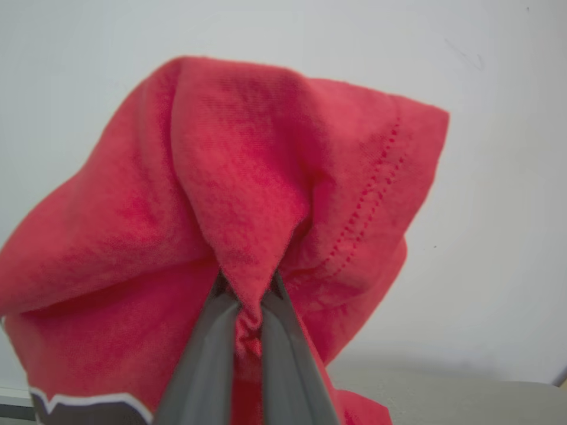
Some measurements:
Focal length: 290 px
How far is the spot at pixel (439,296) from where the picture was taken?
approx. 58.0 cm

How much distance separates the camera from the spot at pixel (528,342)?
approx. 72.7 cm

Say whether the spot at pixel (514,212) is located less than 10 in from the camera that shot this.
no

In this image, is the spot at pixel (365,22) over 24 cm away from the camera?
yes

